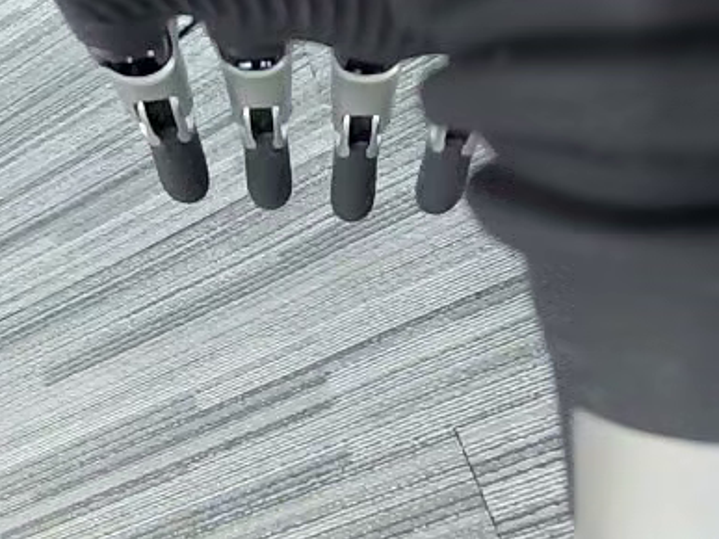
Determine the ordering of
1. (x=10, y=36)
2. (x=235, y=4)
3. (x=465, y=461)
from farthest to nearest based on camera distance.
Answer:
(x=10, y=36) → (x=465, y=461) → (x=235, y=4)

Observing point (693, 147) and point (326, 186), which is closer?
point (693, 147)

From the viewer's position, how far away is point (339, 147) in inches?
7.10

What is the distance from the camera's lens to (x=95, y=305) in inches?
22.54

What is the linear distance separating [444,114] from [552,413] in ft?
1.300

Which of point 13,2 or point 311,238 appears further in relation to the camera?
point 13,2

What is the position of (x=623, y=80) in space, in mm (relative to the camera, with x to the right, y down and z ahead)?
(22, -16, 56)

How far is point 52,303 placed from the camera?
1.928 ft

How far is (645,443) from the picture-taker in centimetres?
7.2

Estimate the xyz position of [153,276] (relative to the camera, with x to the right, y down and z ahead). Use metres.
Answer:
(-0.208, 0.007, 0.570)

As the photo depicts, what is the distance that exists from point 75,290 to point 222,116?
9.63 inches

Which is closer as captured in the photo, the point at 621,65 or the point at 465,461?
the point at 621,65

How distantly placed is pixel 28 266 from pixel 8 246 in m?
0.050

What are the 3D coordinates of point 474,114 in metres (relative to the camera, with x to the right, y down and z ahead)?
(0.012, -0.017, 0.068)

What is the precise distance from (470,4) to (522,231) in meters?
0.024

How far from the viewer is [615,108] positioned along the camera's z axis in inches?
2.24

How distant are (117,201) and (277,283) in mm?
227

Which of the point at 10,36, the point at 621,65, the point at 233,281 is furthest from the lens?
the point at 10,36

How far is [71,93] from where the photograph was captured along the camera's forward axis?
72.0cm

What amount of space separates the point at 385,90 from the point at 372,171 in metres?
0.033

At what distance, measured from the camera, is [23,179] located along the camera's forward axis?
0.682 meters

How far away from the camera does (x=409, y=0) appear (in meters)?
0.068

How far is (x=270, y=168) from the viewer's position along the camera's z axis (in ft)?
0.614
